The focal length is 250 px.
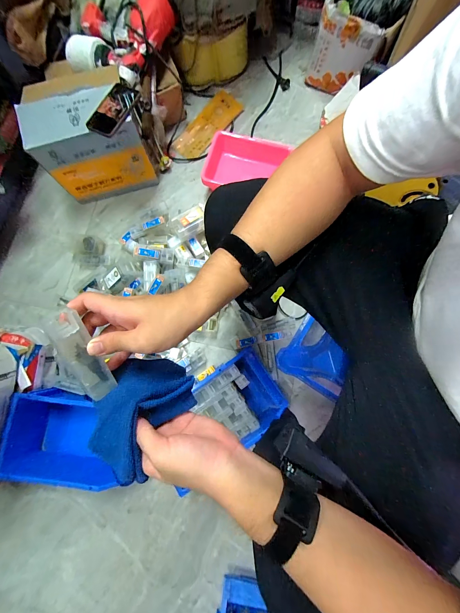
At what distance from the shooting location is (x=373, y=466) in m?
0.32

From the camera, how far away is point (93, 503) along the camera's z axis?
713 mm

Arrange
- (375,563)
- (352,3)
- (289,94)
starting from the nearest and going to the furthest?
1. (375,563)
2. (352,3)
3. (289,94)

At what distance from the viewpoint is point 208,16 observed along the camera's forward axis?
0.77 m

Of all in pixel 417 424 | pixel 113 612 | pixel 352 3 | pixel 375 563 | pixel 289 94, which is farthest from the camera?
pixel 289 94

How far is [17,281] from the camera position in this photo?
837 millimetres

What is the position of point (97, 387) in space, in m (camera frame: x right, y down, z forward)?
(-0.152, 0.093, 0.284)

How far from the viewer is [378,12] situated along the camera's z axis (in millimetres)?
716

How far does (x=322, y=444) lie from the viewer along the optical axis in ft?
1.13

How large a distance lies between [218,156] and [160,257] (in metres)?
0.42

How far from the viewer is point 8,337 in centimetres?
66.5

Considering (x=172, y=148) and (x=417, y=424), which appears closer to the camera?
(x=417, y=424)

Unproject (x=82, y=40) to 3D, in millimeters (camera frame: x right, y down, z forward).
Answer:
(-415, -748, 695)

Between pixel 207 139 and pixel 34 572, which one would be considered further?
pixel 207 139

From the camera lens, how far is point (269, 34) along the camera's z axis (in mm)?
967

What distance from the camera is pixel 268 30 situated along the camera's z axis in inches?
37.45

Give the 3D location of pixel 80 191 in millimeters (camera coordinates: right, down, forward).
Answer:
(-484, -374, 804)

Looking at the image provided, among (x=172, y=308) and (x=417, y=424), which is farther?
(x=417, y=424)

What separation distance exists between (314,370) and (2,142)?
110.1cm

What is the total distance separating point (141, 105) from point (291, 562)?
103.7 cm

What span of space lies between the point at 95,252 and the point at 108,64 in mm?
543

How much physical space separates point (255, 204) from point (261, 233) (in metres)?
0.04

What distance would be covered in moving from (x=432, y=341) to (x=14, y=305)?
1085 mm
